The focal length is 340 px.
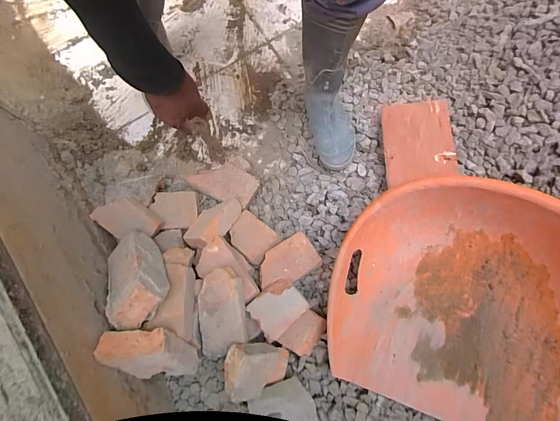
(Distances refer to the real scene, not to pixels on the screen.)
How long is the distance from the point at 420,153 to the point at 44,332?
0.75 m

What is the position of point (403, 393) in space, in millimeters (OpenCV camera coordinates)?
(207, 305, 574)

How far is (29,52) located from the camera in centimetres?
94.5

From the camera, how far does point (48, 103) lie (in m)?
0.89

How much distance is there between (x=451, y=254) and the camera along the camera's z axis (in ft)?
2.16

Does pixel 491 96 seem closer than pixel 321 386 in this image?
No

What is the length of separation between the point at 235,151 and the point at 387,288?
504 mm

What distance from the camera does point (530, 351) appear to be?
22.15 inches

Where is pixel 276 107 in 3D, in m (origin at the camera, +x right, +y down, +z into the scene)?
(-0.009, -0.277, 0.927)

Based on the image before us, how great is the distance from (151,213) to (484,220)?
2.292 ft

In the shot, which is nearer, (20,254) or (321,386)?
(20,254)

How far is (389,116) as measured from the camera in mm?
833

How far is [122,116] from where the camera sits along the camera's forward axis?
92.4 centimetres

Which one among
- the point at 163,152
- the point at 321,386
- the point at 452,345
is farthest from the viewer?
the point at 163,152

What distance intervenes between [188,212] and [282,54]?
51.1cm

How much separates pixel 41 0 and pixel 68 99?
1.115 ft

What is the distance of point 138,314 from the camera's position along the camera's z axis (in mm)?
579

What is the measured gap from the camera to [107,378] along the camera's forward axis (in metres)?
0.52

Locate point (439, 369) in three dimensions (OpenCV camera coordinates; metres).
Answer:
(0.269, 0.267, 0.579)

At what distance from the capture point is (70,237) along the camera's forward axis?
661 mm

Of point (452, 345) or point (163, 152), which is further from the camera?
point (163, 152)

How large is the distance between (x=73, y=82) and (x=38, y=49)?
0.14m

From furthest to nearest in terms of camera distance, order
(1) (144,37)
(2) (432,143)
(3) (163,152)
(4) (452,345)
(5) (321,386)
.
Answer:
(3) (163,152) > (2) (432,143) > (5) (321,386) > (4) (452,345) > (1) (144,37)
